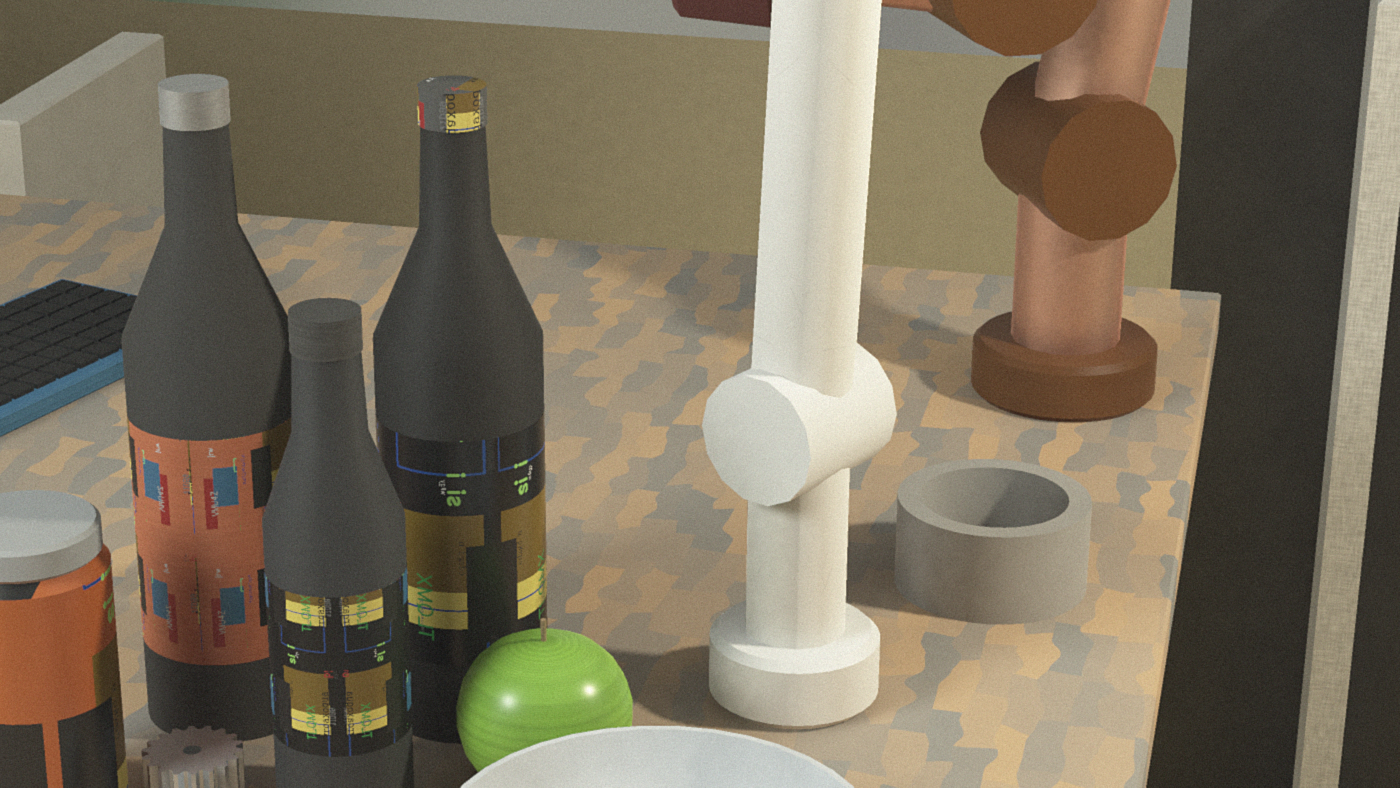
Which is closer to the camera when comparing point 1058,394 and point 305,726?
point 305,726

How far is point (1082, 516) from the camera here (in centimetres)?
141.2

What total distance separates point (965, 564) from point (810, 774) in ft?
0.874

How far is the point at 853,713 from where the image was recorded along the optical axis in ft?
4.286

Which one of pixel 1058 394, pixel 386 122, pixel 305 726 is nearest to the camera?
pixel 305 726

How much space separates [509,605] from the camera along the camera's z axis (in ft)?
4.164

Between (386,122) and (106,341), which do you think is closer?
(106,341)

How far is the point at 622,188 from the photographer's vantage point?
4869 millimetres

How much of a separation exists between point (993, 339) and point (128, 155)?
1.960 m

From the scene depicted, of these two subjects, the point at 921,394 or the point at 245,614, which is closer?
the point at 245,614

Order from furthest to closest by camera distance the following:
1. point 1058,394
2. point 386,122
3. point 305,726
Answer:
point 386,122 > point 1058,394 > point 305,726

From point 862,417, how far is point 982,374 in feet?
1.365

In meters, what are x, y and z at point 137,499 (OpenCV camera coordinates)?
(-0.252, 0.047, 1.261)

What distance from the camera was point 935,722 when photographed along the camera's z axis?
1.310m

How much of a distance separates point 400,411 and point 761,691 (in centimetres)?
21.4

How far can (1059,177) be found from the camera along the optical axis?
5.237 ft

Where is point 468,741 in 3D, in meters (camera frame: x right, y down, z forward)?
(-0.101, 0.151, 1.221)

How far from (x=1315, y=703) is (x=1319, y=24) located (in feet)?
1.962

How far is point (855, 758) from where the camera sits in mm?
1277

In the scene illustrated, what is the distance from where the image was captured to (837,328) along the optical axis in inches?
49.03

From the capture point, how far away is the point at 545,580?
4.245 feet

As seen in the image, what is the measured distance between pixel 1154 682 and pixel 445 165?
0.428 m

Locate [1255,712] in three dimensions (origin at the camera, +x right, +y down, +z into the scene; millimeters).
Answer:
(539, 309, 2727)
